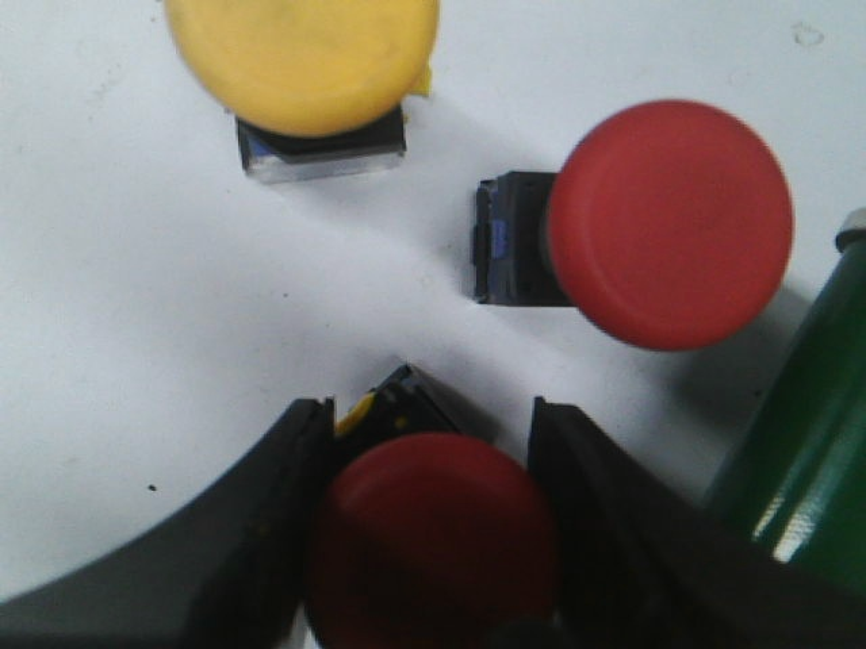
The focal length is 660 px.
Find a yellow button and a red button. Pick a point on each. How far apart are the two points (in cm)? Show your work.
Yellow button: at (305, 68), depth ≈ 9.4 cm
Red button: at (671, 212), depth ≈ 10.4 cm
Difference in the image plane ≈ 5.9 cm
Depth difference = 10.4 - 9.4 = 1.0 cm
Total distance = √(difference in the image plane² + depth difference²) = √(5.9² + 1.0²) = 6.0 cm
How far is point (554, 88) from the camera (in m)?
0.18
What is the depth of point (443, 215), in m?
0.17
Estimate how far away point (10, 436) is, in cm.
15.8
